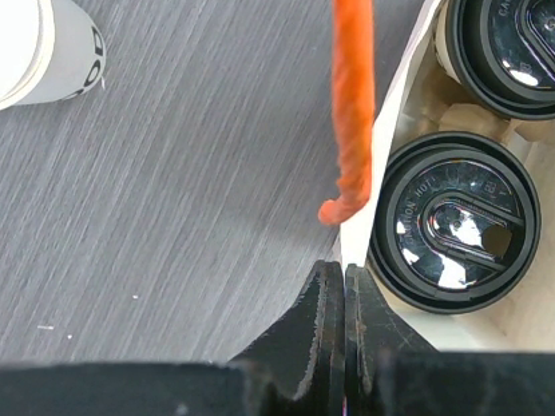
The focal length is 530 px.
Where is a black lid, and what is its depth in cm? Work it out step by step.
Location: (455, 236)
Opposite edges: (435, 312), (479, 137)
Size in the image = sqrt((479 - 435)^2 + (312 - 137)^2) = 180 px
Physical size ≈ 10.6 cm
Depth = focal length * physical size / size in the image = 530 * 10.6 / 180 = 31.2 cm
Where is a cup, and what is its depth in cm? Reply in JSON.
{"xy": [10, 42], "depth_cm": 23.0}
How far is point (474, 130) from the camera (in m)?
0.344
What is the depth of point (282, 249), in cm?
38.3
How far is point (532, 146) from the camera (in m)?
0.389
